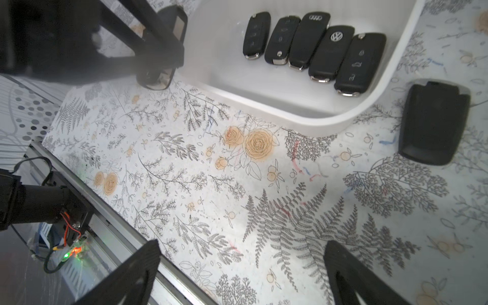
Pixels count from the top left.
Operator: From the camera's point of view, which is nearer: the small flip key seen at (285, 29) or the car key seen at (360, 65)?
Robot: car key
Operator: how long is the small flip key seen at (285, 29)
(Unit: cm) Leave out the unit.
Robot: 6.6
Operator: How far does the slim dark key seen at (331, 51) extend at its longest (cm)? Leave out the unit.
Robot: 6.6
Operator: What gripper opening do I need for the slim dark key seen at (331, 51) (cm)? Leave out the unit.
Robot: 3.2
